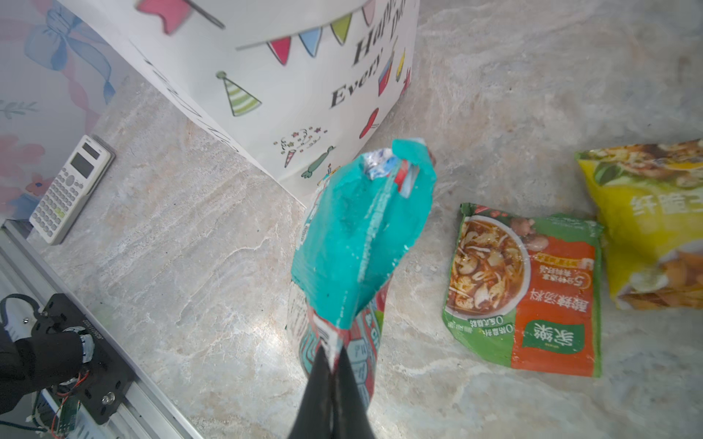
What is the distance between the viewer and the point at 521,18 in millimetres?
302

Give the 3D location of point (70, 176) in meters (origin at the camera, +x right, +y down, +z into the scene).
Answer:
(-0.448, -0.071, 0.420)

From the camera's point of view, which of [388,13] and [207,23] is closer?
[207,23]

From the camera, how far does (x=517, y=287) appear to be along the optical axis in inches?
9.54

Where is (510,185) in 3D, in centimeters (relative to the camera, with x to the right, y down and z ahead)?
(19.4, -3.6, 26.9)

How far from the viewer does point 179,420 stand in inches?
12.13

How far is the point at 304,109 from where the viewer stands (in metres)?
0.15

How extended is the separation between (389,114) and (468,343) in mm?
262

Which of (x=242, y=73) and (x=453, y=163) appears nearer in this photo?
(x=242, y=73)

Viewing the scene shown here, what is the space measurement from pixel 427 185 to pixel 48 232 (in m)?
0.60

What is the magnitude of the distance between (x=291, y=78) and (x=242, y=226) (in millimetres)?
250

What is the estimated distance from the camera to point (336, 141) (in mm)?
206

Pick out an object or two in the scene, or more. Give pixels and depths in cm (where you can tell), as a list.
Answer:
- teal packet (353,235)
- yellow chip bag (654,228)
- green-and-orange soup packet (524,289): 24.0 cm

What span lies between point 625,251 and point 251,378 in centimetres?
39.4

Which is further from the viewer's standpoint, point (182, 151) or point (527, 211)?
point (182, 151)

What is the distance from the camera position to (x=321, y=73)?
0.13 meters

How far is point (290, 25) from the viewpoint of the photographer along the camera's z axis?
98 millimetres

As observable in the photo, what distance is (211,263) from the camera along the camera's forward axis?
1.114ft
